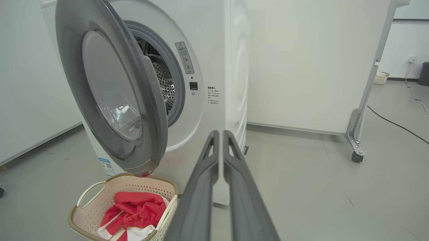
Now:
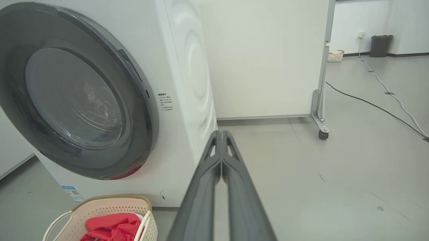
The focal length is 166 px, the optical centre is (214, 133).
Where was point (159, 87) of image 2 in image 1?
[209, 80]
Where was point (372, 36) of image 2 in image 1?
[424, 63]
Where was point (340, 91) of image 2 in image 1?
[381, 115]
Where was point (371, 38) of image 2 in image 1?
[422, 65]
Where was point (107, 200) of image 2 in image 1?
[137, 178]
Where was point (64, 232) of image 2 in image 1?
[96, 199]
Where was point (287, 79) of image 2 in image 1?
[327, 93]
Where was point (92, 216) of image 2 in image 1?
[121, 190]
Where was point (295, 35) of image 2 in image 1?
[344, 50]
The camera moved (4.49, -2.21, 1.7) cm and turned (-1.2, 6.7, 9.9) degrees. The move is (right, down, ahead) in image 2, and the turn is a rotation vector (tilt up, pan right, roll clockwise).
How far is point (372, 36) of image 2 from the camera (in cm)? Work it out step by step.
In image 1: (424, 63)
Lens distortion: too large to triangulate
Depth ≈ 210.7 cm
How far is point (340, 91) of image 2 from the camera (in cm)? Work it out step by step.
In image 1: (381, 115)
Lens distortion: too large to triangulate
Depth ≈ 138.1 cm
